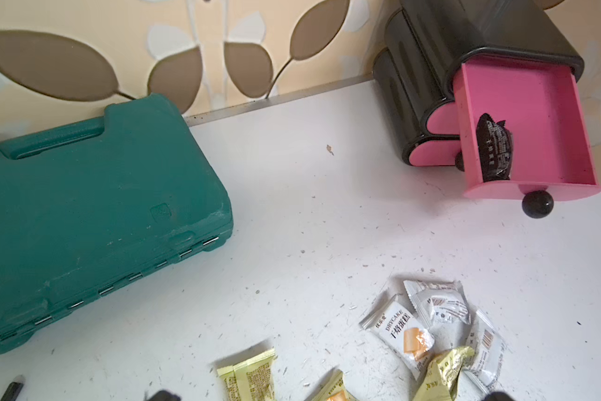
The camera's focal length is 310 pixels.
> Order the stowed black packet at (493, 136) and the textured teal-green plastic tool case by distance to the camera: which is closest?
the textured teal-green plastic tool case
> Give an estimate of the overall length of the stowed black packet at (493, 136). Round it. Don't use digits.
six centimetres
